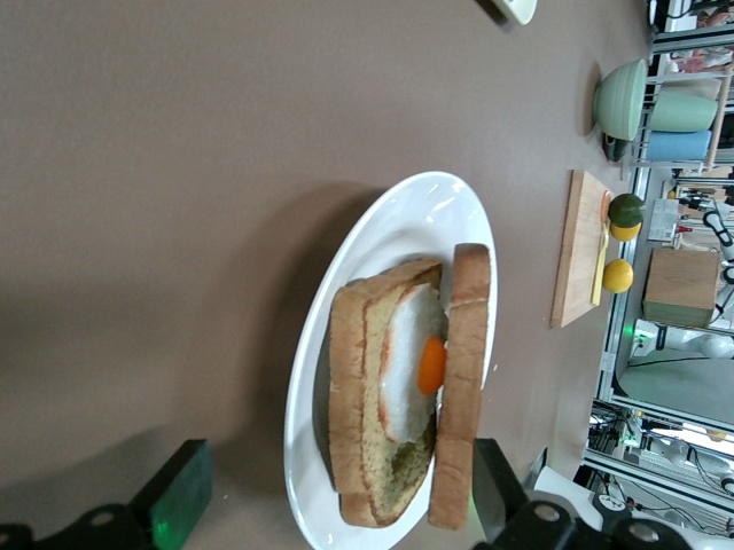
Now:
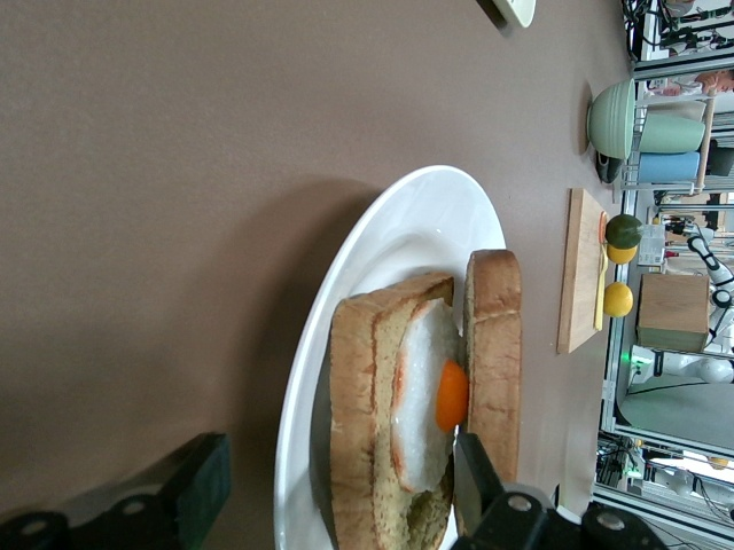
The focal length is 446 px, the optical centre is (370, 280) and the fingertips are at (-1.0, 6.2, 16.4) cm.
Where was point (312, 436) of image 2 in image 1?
[314, 394]
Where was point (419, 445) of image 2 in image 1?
[402, 404]
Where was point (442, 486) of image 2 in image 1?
[424, 439]
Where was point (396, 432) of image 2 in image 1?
[383, 394]
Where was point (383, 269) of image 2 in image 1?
[380, 256]
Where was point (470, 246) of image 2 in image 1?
[458, 237]
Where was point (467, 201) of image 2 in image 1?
[456, 198]
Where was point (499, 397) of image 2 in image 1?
[466, 368]
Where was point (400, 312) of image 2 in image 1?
[389, 296]
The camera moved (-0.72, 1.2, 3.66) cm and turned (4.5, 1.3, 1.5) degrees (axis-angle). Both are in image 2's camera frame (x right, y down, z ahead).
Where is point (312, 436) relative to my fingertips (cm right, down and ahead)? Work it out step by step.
Match in image 1: (314, 394)
Lens distortion: small
Without the rotation = (314, 394) rotated by (-4.5, -1.3, -1.5) degrees = (306, 434)
Disparity in x = 306 - 312 = -6 px, too small to triangulate
Depth ≈ 16.3 cm
Right of the camera = (x - centre x) · depth / focal length = (312 - 370) · 16.3 / 446 = -2.1 cm
Down from the camera = (y - centre y) · depth / focal length = (436 - 280) · 16.3 / 446 = 5.7 cm
From the fingertips = (right, down, depth) - fingertips = (-2.1, 5.7, 16.3) - (-1.0, 6.2, 16.4) = (-1.1, -0.5, -0.1) cm
Would closing now pinch that exact spot? yes
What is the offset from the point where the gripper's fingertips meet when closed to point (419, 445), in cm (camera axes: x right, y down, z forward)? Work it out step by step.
Match in image 1: (402, 404)
Lens distortion: small
Without the rotation = (402, 404) rotated by (-4.5, -1.3, -1.5) degrees = (396, 442)
Disparity in x = 396 - 419 = -23 px
Pixels from centre = 396 - 370 = 26 px
Depth = (focal length · move right - pixels from centre · move ahead) / disparity = (446 · (-0.72) - 26 · 3.66) / (-23) = (-321.12 - 95.16) / (-23) = -416.28 / (-23) = 18.1 cm
Right of the camera = (x - centre x) · depth / focal length = (419 - 370) · 18.1 / 446 = 2.0 cm
Down from the camera = (y - centre y) · depth / focal length = (445 - 280) · 18.1 / 446 = 6.7 cm
From the fingertips = (right, down, depth) - fingertips = (2.0, 6.7, 18.1) - (-1.0, 6.2, 16.4) = (3.0, 0.5, 1.7) cm
Would closing now pinch that exact spot? no
